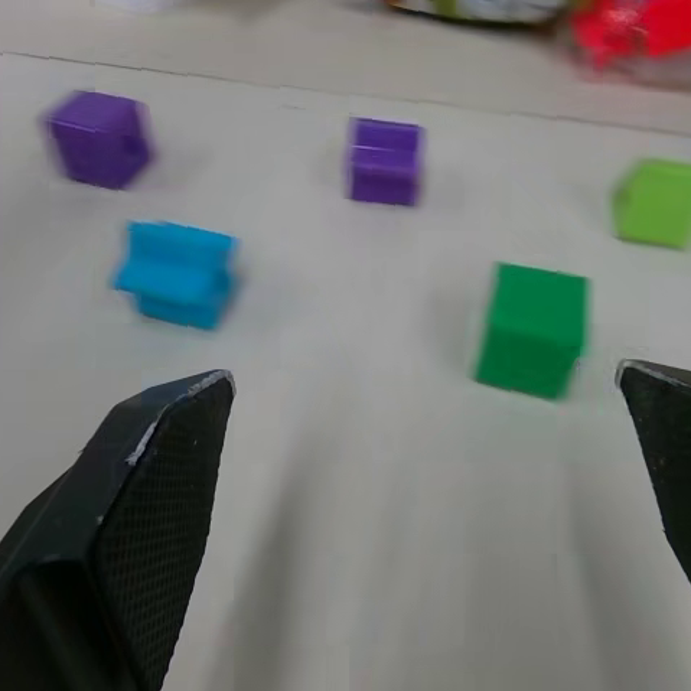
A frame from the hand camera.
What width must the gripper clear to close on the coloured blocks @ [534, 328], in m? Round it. 0.03 m.
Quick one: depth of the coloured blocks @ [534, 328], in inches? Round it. 6 in.
